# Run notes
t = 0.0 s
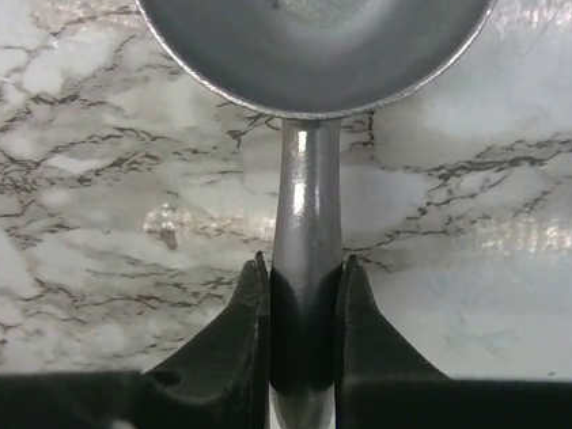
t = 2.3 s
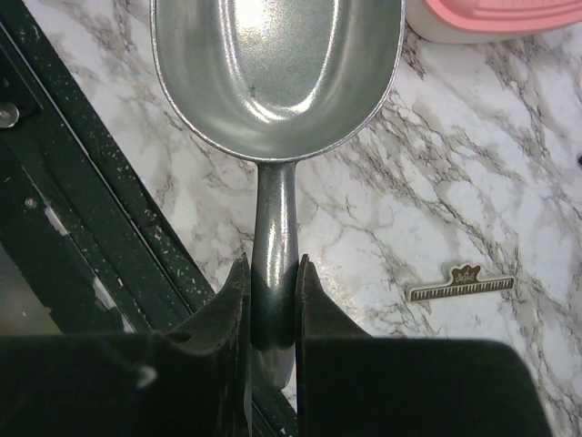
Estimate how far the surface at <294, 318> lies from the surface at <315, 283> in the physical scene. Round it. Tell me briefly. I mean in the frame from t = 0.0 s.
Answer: Around 1 centimeter, point to point.
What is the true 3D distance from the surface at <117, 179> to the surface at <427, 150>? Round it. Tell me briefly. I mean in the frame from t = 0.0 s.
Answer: I'd say 10 centimeters.
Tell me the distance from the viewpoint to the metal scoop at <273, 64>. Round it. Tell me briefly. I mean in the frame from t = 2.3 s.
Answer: It's roughly 14 centimeters from the lens.
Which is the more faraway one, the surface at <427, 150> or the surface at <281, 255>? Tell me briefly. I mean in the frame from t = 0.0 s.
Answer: My answer is the surface at <427, 150>.
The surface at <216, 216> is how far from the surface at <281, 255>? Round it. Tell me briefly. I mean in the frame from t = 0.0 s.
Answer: It comes to 5 centimeters.
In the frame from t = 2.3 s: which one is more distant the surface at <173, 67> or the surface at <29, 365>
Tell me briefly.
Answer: It's the surface at <173, 67>.
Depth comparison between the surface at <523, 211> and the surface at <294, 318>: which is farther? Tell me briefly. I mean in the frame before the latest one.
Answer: My answer is the surface at <523, 211>.
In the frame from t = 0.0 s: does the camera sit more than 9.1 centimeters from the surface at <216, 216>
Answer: yes
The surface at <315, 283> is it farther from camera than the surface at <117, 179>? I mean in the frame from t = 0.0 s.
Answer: no
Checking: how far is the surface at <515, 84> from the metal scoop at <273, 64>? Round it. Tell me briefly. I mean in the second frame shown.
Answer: Approximately 49 centimeters.
